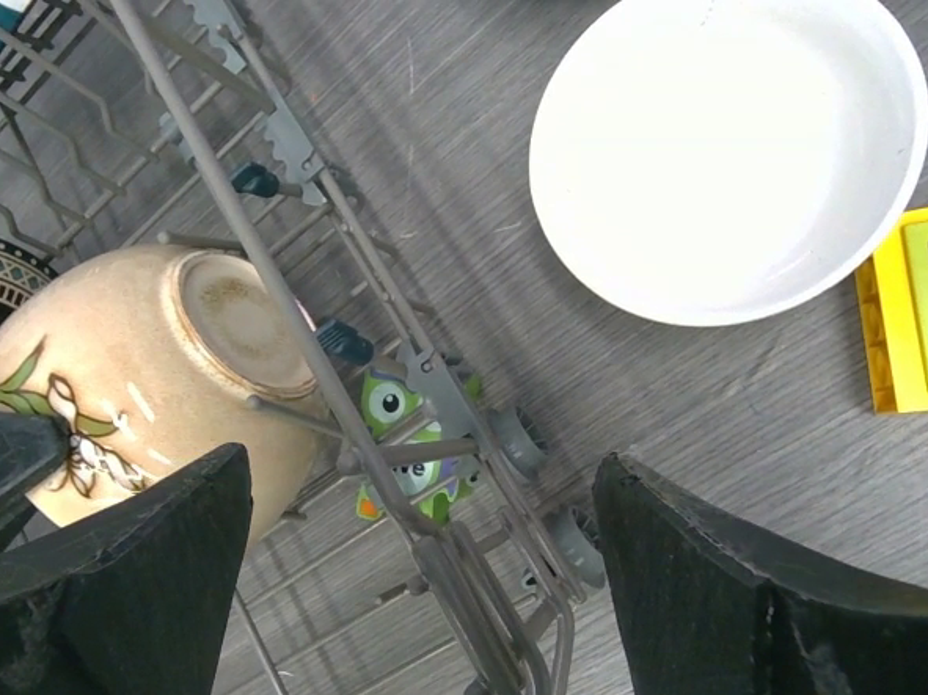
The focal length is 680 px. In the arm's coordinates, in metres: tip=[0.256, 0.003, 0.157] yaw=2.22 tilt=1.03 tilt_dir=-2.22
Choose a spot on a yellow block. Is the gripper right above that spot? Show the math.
Yellow block: at (925, 380)
Spot straight below the gripper: (568, 459)
Offset right in the picture ≈ 0.119 m
Offset up in the picture ≈ 0.026 m
Picture right, in the arm's axes = (cos(yaw), sin(yaw)) = (cos(2.22), sin(2.22)) = (-0.605, 0.797)
Picture up, in the arm's axes = (-sin(yaw), cos(yaw)) = (-0.797, -0.605)
Move = offset right × picture right + offset up × picture up = 0.119 × (-0.605, 0.797) + 0.026 × (-0.797, -0.605) = (-0.093, 0.079) m
Target = tip + move = (0.256, 0.003) + (-0.093, 0.079) = (0.163, 0.082) m
Distance to move = √((-0.093)² + 0.079²) = 0.122 m
Lined up (within 0.02 m)? 0.122 ≥ 0.02, so no
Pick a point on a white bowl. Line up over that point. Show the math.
White bowl: at (732, 132)
Spot straight below the gripper: (568, 459)
Offset right in the picture ≈ 0.067 m
Offset up in the picture ≈ 0.108 m
Picture right, in the arm's axes = (cos(yaw), sin(yaw)) = (cos(2.22), sin(2.22)) = (-0.605, 0.797)
Picture up, in the arm's axes = (-sin(yaw), cos(yaw)) = (-0.797, -0.605)
Move = offset right × picture right + offset up × picture up = 0.067 × (-0.605, 0.797) + 0.108 × (-0.797, -0.605) = (-0.127, -0.012) m
Target = tip + move = (0.256, 0.003) + (-0.127, -0.012) = (0.129, -0.009) m
Distance to move = √((-0.127)² + (-0.012)²) = 0.128 m
Lined up before moving (within 0.02 m)? 0.128 ≥ 0.02, so no
